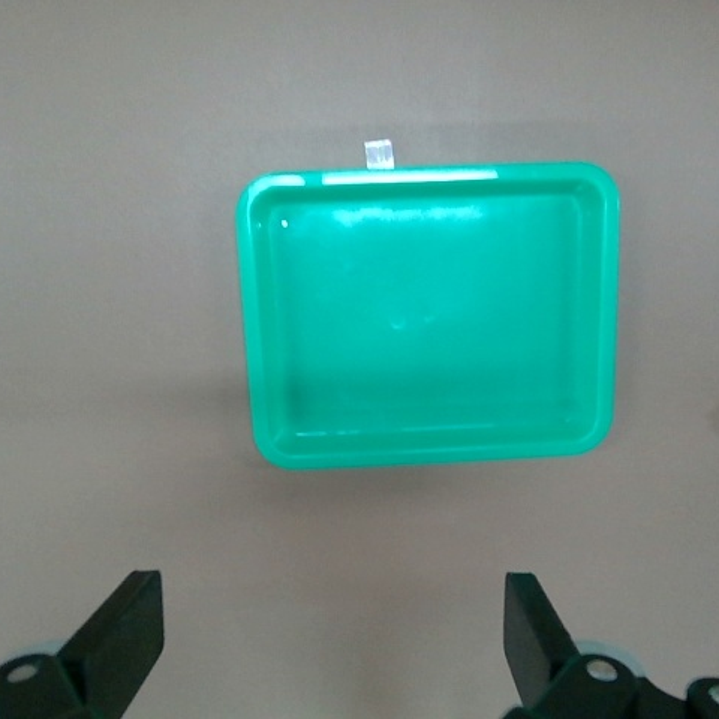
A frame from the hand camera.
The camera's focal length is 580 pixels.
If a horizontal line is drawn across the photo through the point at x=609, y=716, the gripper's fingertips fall above it.
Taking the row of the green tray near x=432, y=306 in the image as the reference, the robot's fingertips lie below it.
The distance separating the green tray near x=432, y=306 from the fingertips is 39.7 centimetres.
